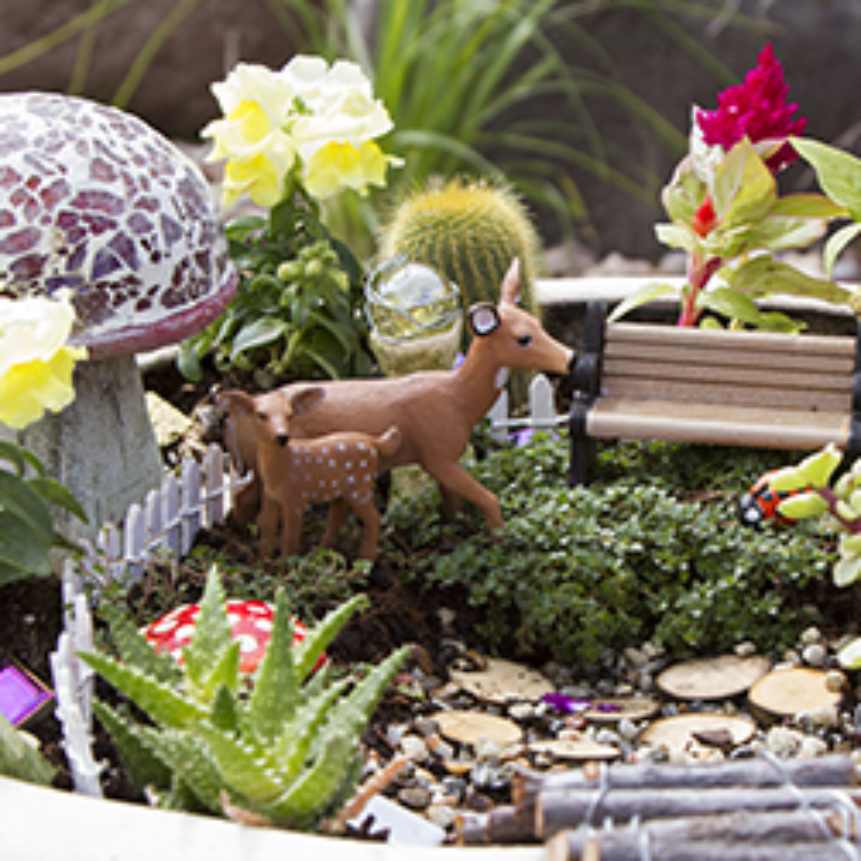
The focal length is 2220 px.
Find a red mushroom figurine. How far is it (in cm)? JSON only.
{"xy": [241, 629], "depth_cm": 74.3}
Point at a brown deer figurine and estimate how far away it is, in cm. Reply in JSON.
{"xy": [437, 399], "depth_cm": 81.2}
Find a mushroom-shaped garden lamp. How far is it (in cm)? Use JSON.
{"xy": [73, 248], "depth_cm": 75.7}
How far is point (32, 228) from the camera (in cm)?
75.1
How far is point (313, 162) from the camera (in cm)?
86.0
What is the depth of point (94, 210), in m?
0.762
